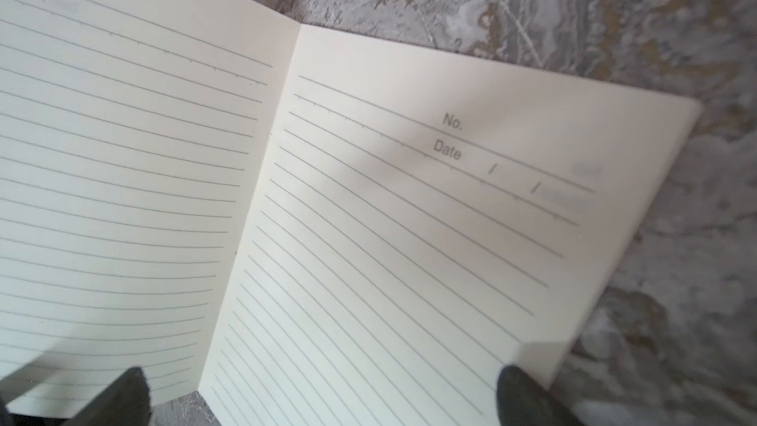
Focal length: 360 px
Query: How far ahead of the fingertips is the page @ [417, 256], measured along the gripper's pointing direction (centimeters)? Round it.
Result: 4 cm.
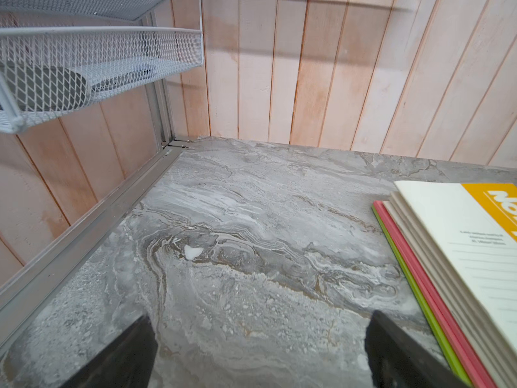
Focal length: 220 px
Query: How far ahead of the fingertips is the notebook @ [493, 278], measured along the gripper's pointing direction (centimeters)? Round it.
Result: 7 cm.
